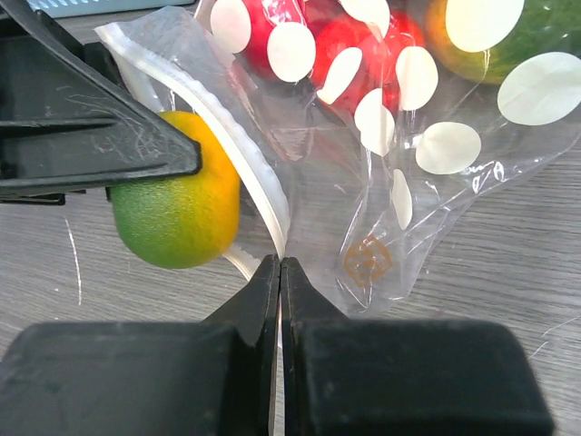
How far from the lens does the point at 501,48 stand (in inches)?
6.25

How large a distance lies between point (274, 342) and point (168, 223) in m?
0.077

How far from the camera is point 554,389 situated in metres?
0.160

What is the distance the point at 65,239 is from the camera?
29.9 cm

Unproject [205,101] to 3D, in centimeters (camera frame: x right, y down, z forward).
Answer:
(-3.3, -4.9, 14.5)

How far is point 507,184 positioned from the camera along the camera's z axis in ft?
0.613

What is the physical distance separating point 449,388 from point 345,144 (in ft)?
0.618

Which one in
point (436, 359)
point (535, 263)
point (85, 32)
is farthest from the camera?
point (85, 32)

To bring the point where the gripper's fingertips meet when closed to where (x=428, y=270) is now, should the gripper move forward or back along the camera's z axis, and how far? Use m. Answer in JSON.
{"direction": "forward", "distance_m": 0.042}

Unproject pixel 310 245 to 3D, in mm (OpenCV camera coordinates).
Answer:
(15, 14, 216)

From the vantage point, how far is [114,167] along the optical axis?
134 mm

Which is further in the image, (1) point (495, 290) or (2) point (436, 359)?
(1) point (495, 290)

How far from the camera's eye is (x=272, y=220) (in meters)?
0.133

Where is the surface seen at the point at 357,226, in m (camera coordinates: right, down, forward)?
(0.042, 0.003, 0.209)

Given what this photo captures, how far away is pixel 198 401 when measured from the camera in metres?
0.031

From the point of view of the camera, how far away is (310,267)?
8.38 inches

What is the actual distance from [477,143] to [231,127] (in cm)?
12.3

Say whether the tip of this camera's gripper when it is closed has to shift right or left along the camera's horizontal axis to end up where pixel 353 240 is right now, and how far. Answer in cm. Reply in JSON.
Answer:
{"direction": "right", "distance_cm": 4.2}

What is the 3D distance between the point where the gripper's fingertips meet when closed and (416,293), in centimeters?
8.6

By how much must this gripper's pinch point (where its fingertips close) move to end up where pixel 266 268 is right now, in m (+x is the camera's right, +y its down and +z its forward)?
(-0.005, -0.001, -0.023)

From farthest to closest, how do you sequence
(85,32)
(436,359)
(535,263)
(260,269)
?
(85,32)
(535,263)
(260,269)
(436,359)

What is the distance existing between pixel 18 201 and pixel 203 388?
17.5 cm

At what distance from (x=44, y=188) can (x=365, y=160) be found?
154mm

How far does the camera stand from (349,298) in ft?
0.669

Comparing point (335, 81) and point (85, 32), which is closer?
point (335, 81)

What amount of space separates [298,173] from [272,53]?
71mm

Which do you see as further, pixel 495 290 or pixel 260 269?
pixel 495 290
